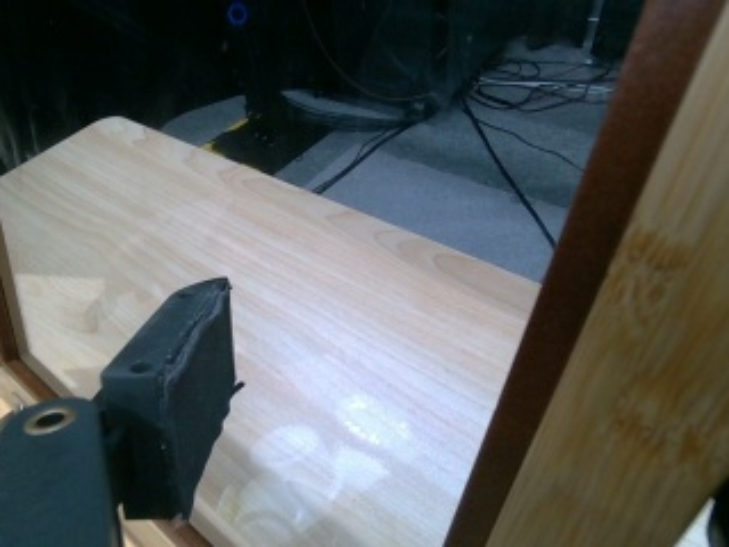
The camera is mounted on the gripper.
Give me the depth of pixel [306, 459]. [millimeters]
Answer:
253 millimeters
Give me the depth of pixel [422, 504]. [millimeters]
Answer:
233 millimeters
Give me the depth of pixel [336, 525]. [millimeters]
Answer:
231 millimeters
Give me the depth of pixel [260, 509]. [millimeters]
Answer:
238 millimeters
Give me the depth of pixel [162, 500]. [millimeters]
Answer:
71 millimeters
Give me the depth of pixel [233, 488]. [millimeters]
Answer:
245 millimeters
